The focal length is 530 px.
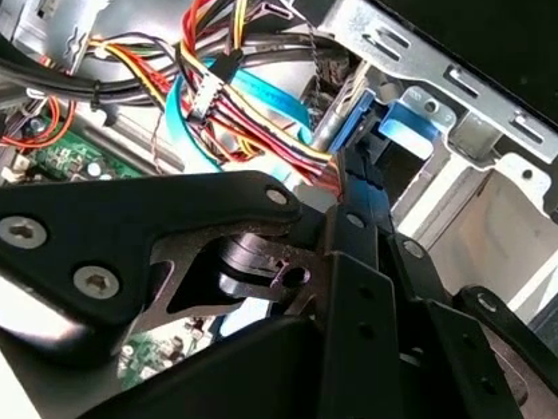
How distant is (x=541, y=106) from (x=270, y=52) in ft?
0.447

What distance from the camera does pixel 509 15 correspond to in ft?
0.420

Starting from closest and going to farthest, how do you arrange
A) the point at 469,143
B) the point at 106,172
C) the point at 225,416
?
the point at 225,416
the point at 469,143
the point at 106,172

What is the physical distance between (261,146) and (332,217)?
2.15 inches

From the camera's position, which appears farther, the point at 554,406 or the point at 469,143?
the point at 469,143

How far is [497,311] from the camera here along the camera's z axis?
0.120 m

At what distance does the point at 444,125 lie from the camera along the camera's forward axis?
0.155m

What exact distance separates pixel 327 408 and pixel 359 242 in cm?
5.2

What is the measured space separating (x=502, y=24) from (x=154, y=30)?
0.765 feet

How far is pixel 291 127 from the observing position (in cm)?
22.1

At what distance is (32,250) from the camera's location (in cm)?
7.3

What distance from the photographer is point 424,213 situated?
0.555 feet

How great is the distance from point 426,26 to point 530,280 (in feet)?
0.275

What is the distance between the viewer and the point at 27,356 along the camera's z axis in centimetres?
7.1

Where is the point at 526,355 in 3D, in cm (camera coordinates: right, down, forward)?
(5.2, 3.1, 10.8)

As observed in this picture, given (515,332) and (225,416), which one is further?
(515,332)

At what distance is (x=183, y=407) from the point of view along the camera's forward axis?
2.64 inches

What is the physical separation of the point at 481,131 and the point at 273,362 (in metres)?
0.115

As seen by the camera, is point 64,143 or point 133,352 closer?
point 64,143

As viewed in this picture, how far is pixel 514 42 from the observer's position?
0.426 feet

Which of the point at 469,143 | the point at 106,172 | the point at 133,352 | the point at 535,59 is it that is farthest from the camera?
the point at 133,352

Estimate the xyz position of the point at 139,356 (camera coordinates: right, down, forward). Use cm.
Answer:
(-9.9, 10.5, 38.1)

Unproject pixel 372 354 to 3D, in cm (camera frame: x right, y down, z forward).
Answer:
(1.4, 2.2, 8.0)
